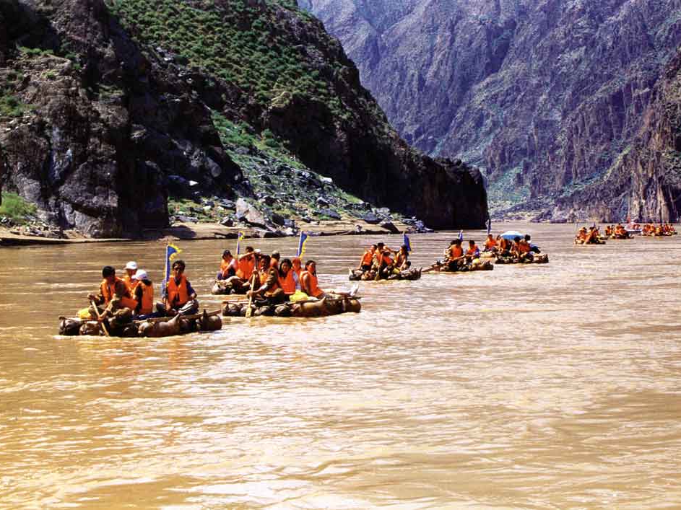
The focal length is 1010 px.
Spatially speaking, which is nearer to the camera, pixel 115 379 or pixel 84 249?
pixel 115 379

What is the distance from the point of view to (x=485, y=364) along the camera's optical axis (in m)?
15.6

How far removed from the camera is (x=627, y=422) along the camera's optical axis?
37.2ft

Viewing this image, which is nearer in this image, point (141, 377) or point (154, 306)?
point (141, 377)

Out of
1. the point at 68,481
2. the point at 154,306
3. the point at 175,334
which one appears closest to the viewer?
the point at 68,481

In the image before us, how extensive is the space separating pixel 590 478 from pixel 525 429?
1940mm

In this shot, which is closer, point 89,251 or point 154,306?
point 154,306

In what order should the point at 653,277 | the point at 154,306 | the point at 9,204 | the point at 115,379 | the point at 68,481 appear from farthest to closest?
the point at 9,204 > the point at 653,277 > the point at 154,306 > the point at 115,379 > the point at 68,481

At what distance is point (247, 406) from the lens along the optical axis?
12.6 m

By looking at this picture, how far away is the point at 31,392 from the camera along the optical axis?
44.6ft

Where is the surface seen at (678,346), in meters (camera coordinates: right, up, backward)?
(5.84, -1.58, -17.37)

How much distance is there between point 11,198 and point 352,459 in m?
59.4

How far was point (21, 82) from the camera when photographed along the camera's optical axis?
235 ft

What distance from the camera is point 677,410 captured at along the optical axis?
1190 centimetres

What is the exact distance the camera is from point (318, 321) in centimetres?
2222

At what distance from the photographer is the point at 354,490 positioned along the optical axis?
8.98m

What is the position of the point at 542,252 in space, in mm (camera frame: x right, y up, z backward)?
(12490, 178, -62143)

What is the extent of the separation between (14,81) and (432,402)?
215ft

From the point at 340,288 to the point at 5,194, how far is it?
41.0 metres

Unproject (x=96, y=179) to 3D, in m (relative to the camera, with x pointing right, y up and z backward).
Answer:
(-17.01, 5.28, -70.14)

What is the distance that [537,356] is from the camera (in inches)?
643

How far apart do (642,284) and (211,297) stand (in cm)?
1413

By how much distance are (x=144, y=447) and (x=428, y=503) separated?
340 centimetres
